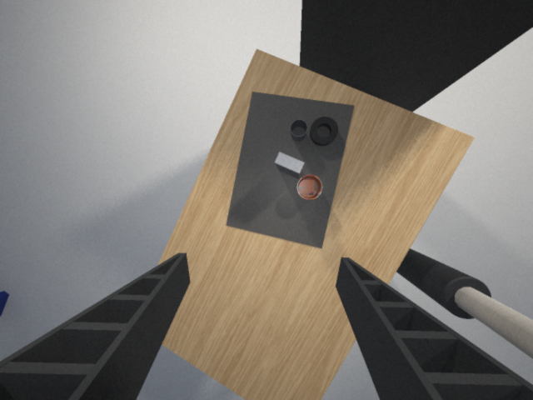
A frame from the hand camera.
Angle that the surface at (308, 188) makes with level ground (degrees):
0
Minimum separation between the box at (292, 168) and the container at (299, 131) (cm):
5.6
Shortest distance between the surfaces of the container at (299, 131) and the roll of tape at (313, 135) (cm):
0.8
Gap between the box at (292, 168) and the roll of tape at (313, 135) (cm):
6.8
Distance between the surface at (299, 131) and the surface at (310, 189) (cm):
14.1
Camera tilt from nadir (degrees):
8
